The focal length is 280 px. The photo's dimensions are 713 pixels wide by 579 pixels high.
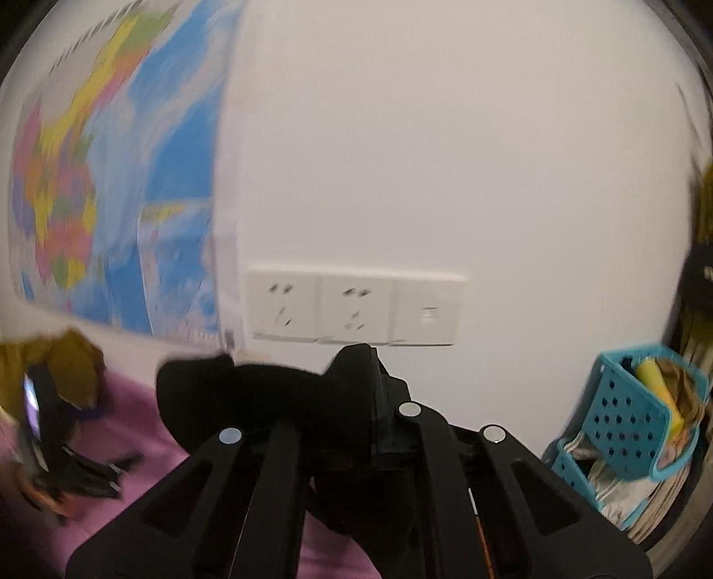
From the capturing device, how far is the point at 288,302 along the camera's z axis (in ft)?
1.00

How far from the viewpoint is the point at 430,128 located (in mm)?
247

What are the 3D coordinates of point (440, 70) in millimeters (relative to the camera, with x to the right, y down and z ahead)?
(90, -239, 223)

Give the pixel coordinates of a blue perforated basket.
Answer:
(633,410)

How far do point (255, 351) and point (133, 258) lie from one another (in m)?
0.22

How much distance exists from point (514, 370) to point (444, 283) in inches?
7.33

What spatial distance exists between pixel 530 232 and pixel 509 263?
0.05m

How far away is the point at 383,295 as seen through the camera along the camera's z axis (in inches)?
11.90

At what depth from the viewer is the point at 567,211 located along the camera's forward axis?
0.27 metres

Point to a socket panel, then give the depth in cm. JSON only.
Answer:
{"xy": [357, 307], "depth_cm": 30.7}

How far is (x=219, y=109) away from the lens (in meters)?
0.23

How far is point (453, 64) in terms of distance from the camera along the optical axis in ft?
0.72

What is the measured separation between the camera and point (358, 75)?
0.23 metres

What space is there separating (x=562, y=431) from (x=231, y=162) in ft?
2.43

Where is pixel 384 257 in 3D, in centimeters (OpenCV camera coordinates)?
(2.8, -3.2, 29.2)

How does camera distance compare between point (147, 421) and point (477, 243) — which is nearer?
point (477, 243)

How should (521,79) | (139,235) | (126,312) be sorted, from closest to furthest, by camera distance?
(521,79), (139,235), (126,312)

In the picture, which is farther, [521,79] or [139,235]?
[139,235]

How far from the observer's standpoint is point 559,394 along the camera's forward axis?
36.8 centimetres

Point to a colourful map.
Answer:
(112, 178)
